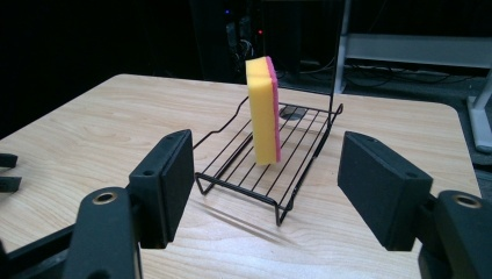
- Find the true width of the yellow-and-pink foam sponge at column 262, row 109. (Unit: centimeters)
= 2.9
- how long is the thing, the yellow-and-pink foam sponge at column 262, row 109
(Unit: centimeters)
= 12.3
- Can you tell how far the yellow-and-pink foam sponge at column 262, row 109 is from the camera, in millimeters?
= 262
